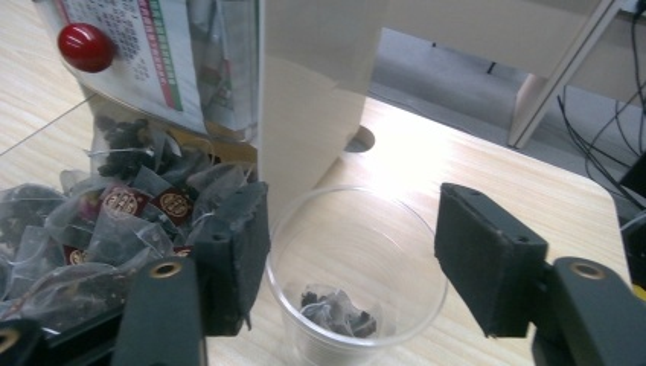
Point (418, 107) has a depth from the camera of 1.682 m.
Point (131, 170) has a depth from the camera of 0.183 m.
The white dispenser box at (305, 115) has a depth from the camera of 0.175 m.
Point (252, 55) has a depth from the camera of 0.124 m.
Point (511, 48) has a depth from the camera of 1.277 m.
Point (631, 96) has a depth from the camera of 1.222 m.
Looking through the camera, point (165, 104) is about 0.140 m away.
